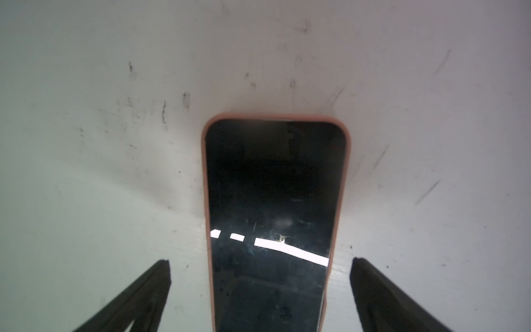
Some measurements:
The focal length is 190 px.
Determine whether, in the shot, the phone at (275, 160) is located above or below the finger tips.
above
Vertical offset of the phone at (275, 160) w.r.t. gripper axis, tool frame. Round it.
5 cm up
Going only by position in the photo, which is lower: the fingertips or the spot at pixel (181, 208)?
the fingertips
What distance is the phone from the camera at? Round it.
9 cm
